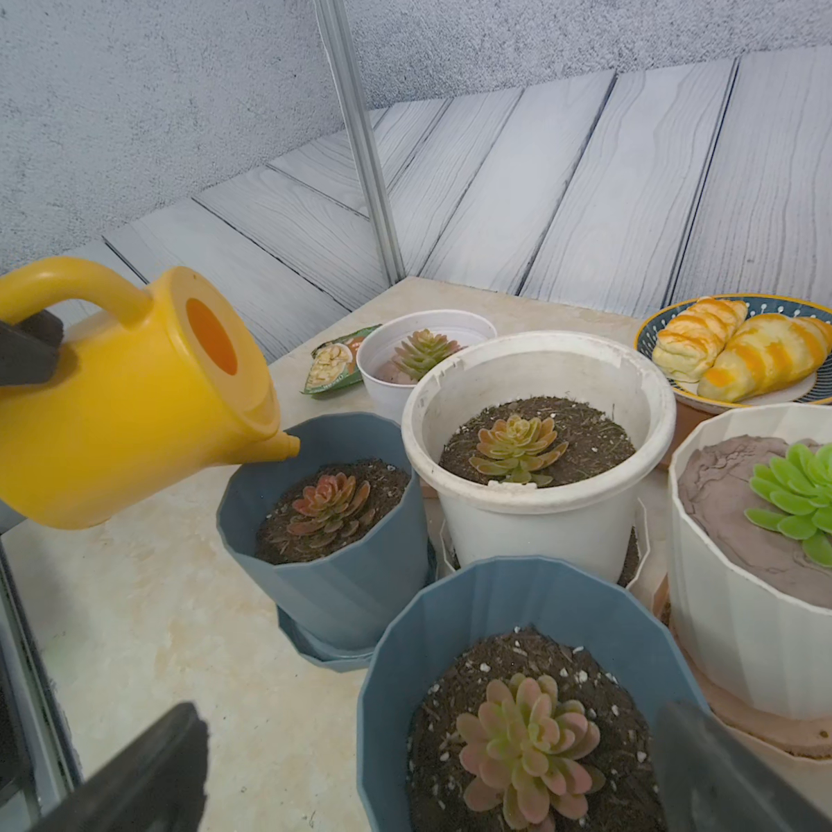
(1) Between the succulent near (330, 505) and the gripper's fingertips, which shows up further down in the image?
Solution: the gripper's fingertips
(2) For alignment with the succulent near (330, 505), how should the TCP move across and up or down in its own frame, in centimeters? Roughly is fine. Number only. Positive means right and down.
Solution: [-7, 9]
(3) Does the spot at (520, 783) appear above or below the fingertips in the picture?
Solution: below
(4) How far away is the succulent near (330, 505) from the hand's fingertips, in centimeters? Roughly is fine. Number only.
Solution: 23
